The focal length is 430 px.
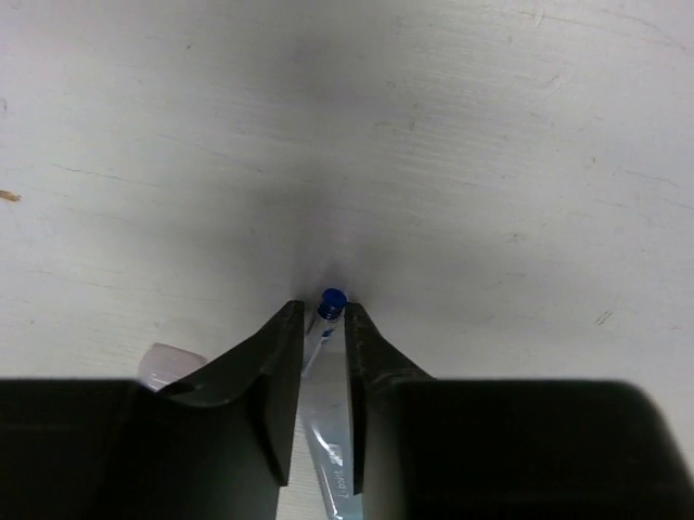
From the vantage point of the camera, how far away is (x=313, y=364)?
164 mm

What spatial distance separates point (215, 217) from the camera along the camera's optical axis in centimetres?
13.1

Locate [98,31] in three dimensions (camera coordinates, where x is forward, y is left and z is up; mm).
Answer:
(105, 60, 58)

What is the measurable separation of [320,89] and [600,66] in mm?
69

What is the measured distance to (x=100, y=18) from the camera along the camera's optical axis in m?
0.103

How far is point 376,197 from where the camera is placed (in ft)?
0.411

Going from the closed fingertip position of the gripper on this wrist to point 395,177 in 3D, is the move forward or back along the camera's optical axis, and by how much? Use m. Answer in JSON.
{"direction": "back", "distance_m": 0.028}

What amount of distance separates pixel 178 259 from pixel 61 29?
0.069 m

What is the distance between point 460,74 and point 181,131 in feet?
0.248

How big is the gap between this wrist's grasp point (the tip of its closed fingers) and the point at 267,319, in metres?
0.021

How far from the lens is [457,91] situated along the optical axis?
10.8 cm

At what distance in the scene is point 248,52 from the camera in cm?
10.6

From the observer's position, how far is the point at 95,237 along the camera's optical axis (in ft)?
0.452

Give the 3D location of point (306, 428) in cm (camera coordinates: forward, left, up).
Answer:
(18.6, 1.4, -7.2)

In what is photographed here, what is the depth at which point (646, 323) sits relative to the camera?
5.71 inches

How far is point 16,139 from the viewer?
12.1 cm

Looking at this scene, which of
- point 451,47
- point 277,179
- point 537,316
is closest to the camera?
point 451,47

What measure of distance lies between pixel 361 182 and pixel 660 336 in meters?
0.120

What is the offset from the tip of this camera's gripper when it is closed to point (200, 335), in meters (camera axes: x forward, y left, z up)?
(0.009, 0.046, -0.010)

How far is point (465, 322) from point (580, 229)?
0.155 ft

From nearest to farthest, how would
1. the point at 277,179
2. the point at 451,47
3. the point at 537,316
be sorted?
the point at 451,47
the point at 277,179
the point at 537,316

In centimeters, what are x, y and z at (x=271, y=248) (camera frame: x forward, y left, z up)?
(13.6, 2.1, 0.5)

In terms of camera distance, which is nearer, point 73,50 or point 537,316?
point 73,50

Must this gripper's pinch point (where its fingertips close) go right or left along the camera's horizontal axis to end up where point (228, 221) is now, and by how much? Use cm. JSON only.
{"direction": "left", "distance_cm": 2.9}

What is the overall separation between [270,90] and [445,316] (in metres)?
0.092

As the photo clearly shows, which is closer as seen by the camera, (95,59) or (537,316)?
(95,59)
